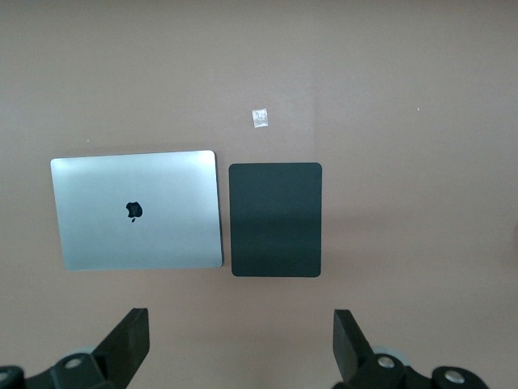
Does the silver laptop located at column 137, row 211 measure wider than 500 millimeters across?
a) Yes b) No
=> b
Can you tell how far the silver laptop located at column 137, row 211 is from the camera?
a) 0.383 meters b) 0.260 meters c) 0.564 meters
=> c
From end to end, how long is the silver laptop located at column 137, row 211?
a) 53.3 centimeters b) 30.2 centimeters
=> b
